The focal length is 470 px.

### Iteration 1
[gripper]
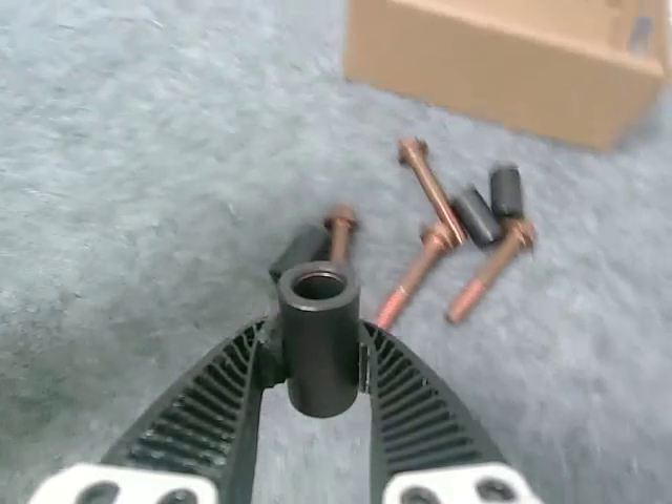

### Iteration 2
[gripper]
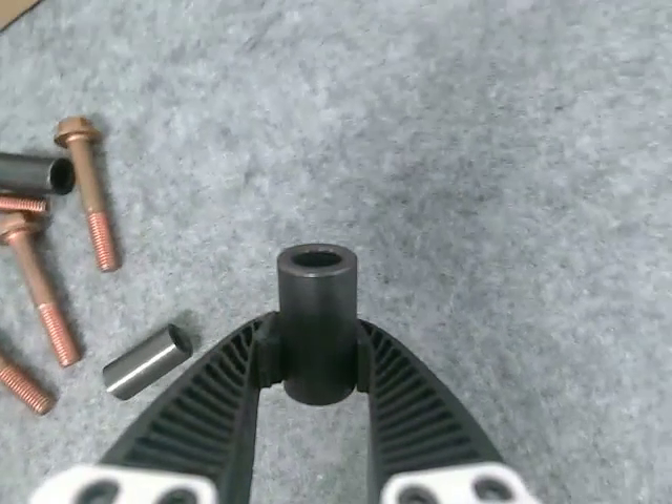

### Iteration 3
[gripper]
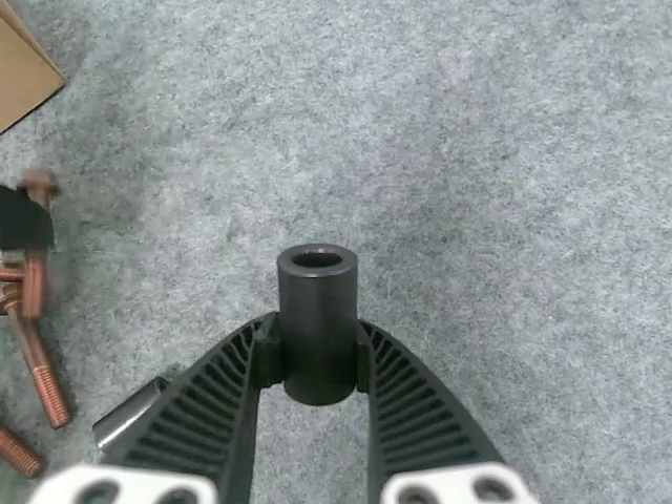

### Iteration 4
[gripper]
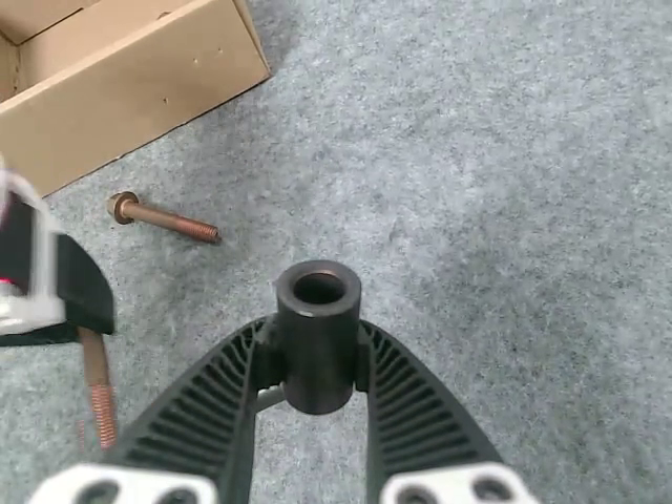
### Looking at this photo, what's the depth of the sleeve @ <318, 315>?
0.097 meters

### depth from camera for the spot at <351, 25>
0.327 meters

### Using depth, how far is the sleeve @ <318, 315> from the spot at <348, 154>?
0.199 meters

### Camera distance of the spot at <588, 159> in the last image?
0.247 meters

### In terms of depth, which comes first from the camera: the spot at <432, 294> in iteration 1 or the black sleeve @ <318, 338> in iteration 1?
The black sleeve @ <318, 338> in iteration 1

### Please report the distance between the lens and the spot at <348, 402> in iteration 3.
0.214 meters

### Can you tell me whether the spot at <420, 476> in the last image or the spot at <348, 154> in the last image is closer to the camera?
The spot at <420, 476> in the last image

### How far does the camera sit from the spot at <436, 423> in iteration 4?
0.089 meters

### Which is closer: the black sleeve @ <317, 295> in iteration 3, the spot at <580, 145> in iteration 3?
The black sleeve @ <317, 295> in iteration 3

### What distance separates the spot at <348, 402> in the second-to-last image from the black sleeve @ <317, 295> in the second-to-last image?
0.120 meters

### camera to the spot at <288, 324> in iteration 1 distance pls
0.113 meters

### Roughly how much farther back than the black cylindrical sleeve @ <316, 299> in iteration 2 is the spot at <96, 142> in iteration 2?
0.126 meters

